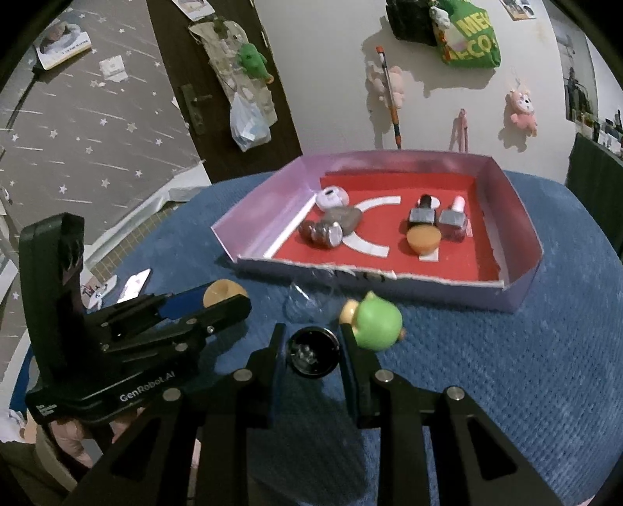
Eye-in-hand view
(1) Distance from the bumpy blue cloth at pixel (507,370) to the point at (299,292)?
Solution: 20.7 cm
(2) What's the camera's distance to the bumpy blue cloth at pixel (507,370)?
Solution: 11.8 cm
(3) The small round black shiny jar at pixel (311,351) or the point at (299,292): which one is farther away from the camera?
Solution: the point at (299,292)
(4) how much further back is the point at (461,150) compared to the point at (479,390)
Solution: 95.3 cm
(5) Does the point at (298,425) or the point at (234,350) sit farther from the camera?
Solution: the point at (234,350)
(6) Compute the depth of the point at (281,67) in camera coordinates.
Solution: 119.8 cm
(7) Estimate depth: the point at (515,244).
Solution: 16.8 cm
